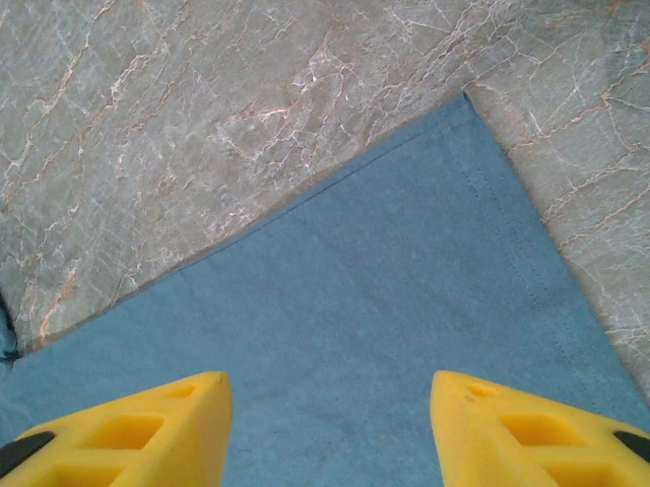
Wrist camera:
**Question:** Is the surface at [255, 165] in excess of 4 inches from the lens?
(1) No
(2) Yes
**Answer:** (2) Yes

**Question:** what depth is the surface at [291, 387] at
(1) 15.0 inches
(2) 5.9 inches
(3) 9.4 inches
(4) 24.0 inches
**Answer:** (3) 9.4 inches

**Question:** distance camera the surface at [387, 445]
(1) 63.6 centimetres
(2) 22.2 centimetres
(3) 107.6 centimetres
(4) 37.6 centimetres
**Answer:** (2) 22.2 centimetres

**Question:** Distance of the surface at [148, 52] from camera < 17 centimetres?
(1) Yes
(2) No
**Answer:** (2) No

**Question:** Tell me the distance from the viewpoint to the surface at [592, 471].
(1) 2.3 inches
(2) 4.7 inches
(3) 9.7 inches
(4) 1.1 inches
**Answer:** (1) 2.3 inches

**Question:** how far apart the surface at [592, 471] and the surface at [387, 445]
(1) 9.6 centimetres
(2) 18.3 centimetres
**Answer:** (2) 18.3 centimetres

